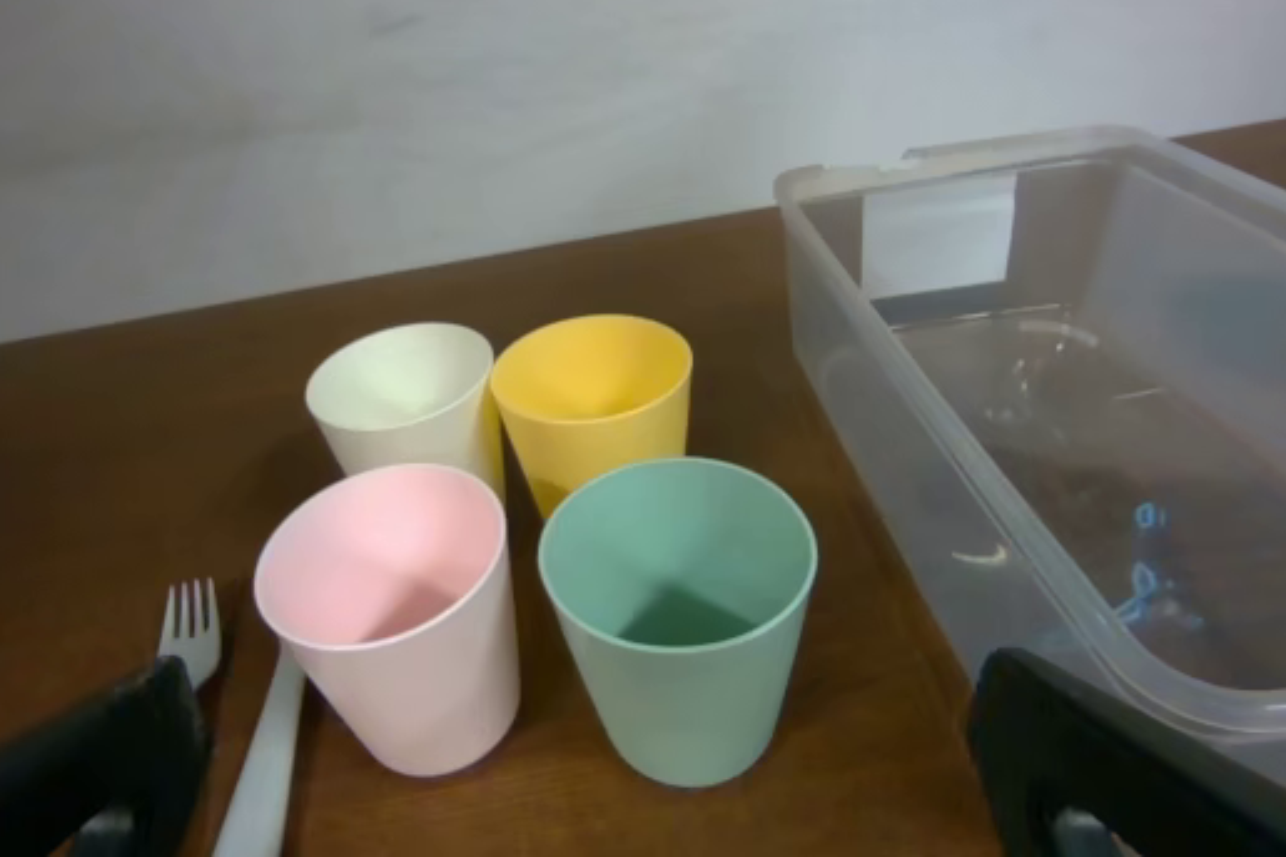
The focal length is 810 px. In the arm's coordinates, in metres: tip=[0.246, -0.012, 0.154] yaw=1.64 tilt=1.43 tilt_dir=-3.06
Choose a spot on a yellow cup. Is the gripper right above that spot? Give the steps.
Yellow cup: at (596, 372)
Spot straight below the gripper: below the picture
Error right in the picture ≈ -0.012 m
Error up in the picture ≈ 0.235 m
Picture right, in the arm's axes = (cos(yaw), sin(yaw)) = (cos(1.64), sin(1.64)) = (-0.069, 0.998)
Picture up, in the arm's axes = (-sin(yaw), cos(yaw)) = (-0.998, -0.069)
Move = error right × picture right + error up × picture up = -0.012 × (-0.069, 0.998) + 0.235 × (-0.998, -0.069) = (-0.234, -0.028) m
Goal = tip + move = (0.246, -0.012) + (-0.234, -0.028) = (0.012, -0.040) m
Distance to move = √((-0.234)² + (-0.028)²) = 0.236 m
Lined up (within 0.02 m)? 0.236 ≥ 0.02, so no
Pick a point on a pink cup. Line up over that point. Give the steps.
Pink cup: at (385, 606)
Spot straight below the gripper: below the picture
Error right in the picture ≈ -0.091 m
Error up in the picture ≈ 0.140 m
Picture right, in the arm's axes = (cos(yaw), sin(yaw)) = (cos(1.64), sin(1.64)) = (-0.069, 0.998)
Picture up, in the arm's axes = (-sin(yaw), cos(yaw)) = (-0.998, -0.069)
Move = error right × picture right + error up × picture up = -0.091 × (-0.069, 0.998) + 0.140 × (-0.998, -0.069) = (-0.133, -0.100) m
Goal = tip + move = (0.246, -0.012) + (-0.133, -0.100) = (0.113, -0.112) m
Distance to move = √((-0.133)² + (-0.100)²) = 0.166 m
Lined up to begin with (within 0.02 m)? 0.166 ≥ 0.02, so no
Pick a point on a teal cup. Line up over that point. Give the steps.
Teal cup: at (679, 541)
Spot straight below the gripper: below the picture
Error right in the picture ≈ 0.015 m
Error up in the picture ≈ 0.138 m
Picture right, in the arm's axes = (cos(yaw), sin(yaw)) = (cos(1.64), sin(1.64)) = (-0.069, 0.998)
Picture up, in the arm's axes = (-sin(yaw), cos(yaw)) = (-0.998, -0.069)
Move = error right × picture right + error up × picture up = 0.015 × (-0.069, 0.998) + 0.138 × (-0.998, -0.069) = (-0.139, 0.005) m
Goal = tip + move = (0.246, -0.012) + (-0.139, 0.005) = (0.107, -0.007) m
Distance to move = √((-0.139)² + 0.005²) = 0.139 m
Lined up to begin with (within 0.02 m)? 0.139 ≥ 0.02, so no
